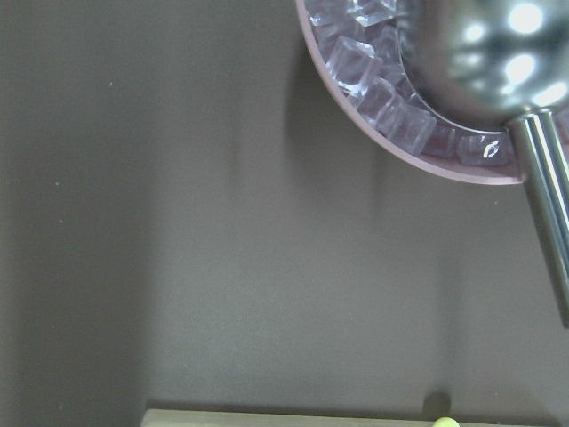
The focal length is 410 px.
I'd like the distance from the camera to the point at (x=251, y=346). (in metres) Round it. I'd estimate 0.30 m.
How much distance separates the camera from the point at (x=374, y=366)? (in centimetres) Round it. Somewhere near 31 cm.
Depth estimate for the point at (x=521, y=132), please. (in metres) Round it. That's 0.19 m.
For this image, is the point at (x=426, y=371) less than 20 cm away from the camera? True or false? False
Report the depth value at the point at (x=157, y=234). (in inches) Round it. Roughly 11 in.
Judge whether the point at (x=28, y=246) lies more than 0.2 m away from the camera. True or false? True
